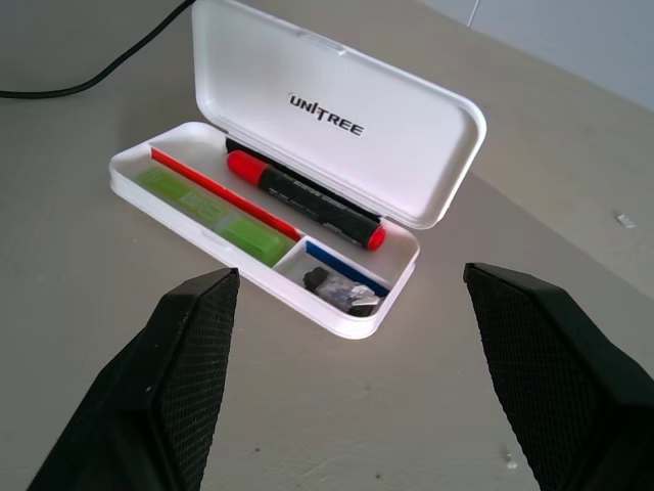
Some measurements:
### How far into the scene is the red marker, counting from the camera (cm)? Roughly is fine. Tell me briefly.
The red marker sits about 26 centimetres away.

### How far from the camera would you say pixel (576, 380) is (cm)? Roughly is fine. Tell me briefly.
That's 6 centimetres.

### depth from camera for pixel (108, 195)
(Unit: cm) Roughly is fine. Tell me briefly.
Roughly 25 centimetres.

